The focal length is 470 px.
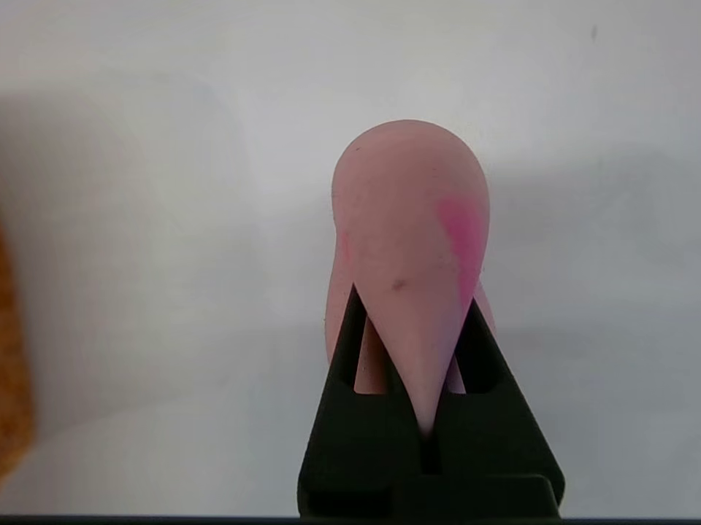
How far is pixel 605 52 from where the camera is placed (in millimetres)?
176

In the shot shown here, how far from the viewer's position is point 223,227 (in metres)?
0.201

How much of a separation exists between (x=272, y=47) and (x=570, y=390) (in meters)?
0.185

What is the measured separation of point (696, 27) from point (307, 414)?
0.215 meters

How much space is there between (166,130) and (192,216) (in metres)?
0.037

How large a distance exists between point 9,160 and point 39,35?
0.055 m

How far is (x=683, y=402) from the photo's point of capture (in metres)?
0.189

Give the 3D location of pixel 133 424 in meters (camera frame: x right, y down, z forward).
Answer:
(-0.100, 0.075, 0.217)

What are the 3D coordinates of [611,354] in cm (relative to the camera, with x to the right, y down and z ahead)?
(10.6, 3.7, 19.0)

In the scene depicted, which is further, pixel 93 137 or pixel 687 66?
pixel 93 137

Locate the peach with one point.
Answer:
(411, 249)

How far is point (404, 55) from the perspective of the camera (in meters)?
0.184

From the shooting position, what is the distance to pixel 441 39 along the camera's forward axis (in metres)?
0.181

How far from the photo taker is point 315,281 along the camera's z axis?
199 mm

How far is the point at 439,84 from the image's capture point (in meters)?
0.184

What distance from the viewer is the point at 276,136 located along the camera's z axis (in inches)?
7.61
